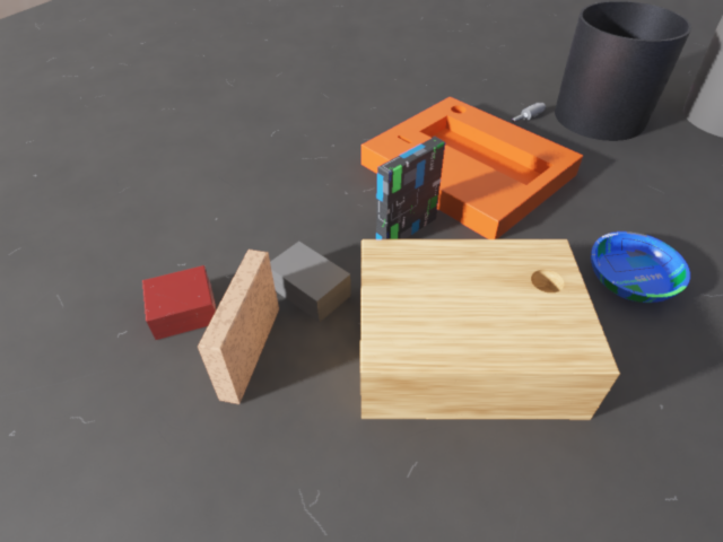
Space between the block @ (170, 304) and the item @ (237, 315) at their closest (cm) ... 2.1
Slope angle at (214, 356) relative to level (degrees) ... 90
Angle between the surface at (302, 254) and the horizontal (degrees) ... 0
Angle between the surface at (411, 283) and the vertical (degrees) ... 90
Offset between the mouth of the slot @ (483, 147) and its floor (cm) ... 1.3
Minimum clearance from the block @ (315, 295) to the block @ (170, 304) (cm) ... 3.7
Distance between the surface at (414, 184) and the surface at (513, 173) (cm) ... 11.8
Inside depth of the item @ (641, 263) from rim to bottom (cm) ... 1.1
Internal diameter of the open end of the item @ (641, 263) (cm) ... 5.5
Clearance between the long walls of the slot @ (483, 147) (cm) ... 3.8
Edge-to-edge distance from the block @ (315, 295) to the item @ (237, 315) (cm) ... 0.9
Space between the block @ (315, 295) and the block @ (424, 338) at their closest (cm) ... 0.8
